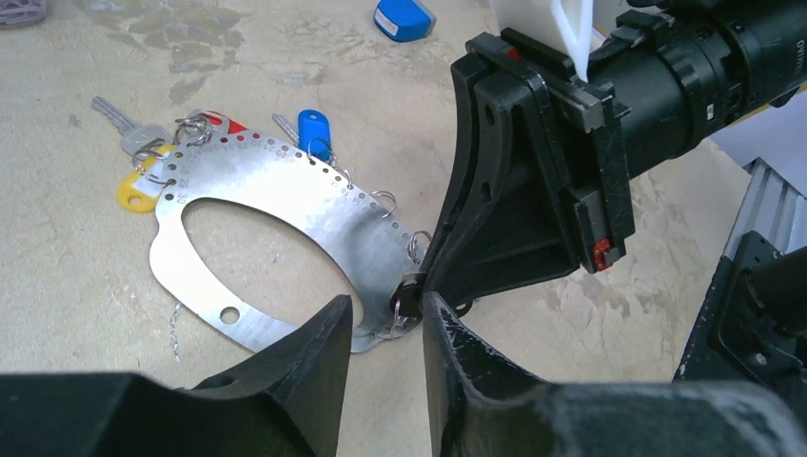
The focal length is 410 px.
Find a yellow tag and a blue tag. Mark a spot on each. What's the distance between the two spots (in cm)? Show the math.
Yellow tag: at (138, 190), depth: about 22.0 cm
Blue tag: at (312, 121), depth: about 28.7 cm
Difference across the image: about 9.6 cm
Depth difference = 28.7 - 22.0 = 6.7 cm
Straight-line distance = sqrt(difference across the image^2 + depth difference^2) = sqrt(9.6^2 + 6.7^2) = 11.7 cm
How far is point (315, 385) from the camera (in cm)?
7.6
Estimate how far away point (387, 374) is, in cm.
22.2
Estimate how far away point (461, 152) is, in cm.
18.4
